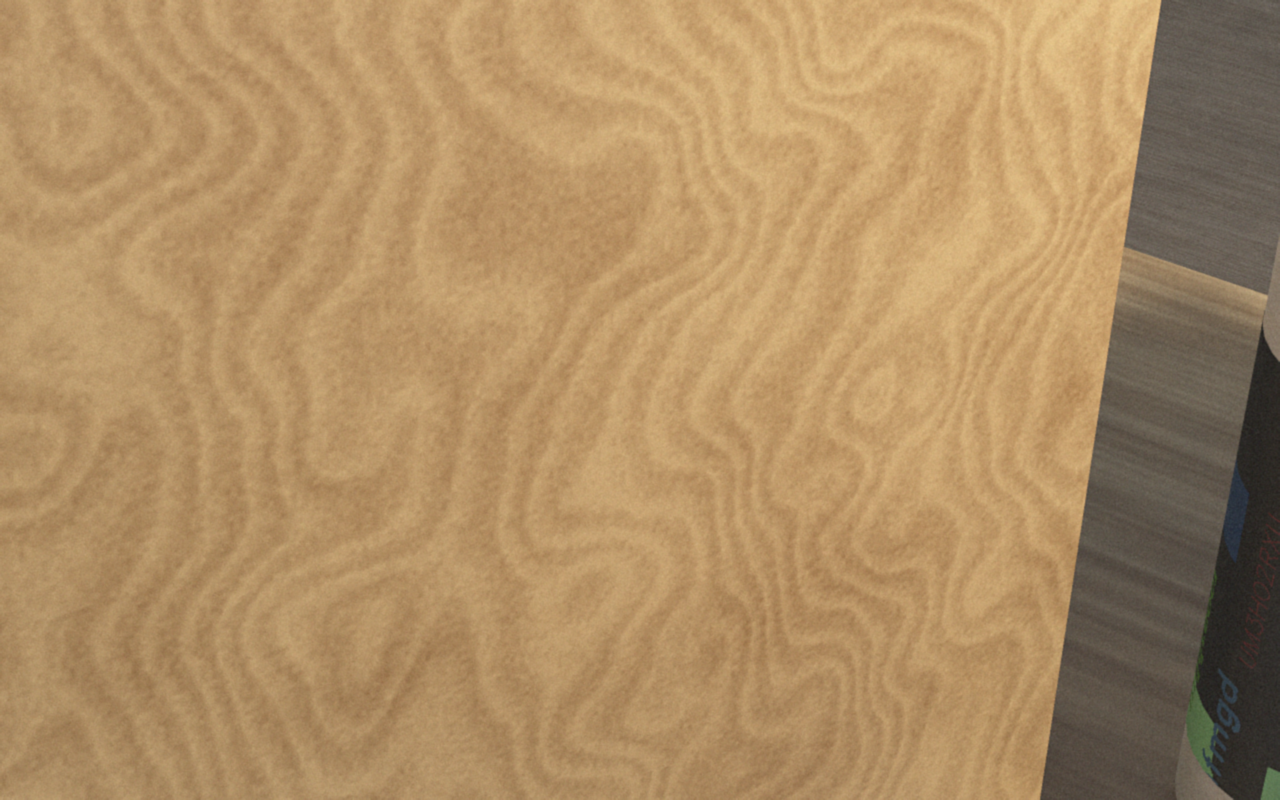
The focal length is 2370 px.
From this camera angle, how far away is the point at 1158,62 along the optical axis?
2.71 m

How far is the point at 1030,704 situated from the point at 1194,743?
0.05 m

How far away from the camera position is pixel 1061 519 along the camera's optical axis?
0.39 meters

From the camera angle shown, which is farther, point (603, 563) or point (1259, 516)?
point (1259, 516)

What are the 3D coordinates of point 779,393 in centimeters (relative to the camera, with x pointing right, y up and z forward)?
(2.0, 0.1, 33.3)

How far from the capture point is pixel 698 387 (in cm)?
32.2

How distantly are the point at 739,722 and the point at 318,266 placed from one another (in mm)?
121

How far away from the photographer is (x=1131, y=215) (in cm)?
239.8

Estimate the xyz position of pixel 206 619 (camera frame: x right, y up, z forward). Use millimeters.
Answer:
(-53, -27, 289)

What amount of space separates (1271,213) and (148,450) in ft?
7.40

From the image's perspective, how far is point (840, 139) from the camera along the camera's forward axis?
31.6cm

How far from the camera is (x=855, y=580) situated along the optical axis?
0.36 metres

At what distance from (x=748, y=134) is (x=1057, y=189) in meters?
0.06

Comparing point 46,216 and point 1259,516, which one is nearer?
point 46,216

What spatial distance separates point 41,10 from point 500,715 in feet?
0.42

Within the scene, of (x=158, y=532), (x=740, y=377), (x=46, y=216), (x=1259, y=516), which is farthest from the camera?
(x=1259, y=516)

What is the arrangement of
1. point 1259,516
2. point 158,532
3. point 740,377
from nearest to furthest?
1. point 158,532
2. point 740,377
3. point 1259,516

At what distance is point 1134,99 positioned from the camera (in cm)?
34.9

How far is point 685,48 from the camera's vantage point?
0.29 m

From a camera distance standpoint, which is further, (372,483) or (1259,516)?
(1259,516)

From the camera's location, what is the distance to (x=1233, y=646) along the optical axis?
1.376 ft

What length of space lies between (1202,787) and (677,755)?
129 mm

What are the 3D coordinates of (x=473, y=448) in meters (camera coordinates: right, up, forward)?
(-0.021, -0.006, 0.303)
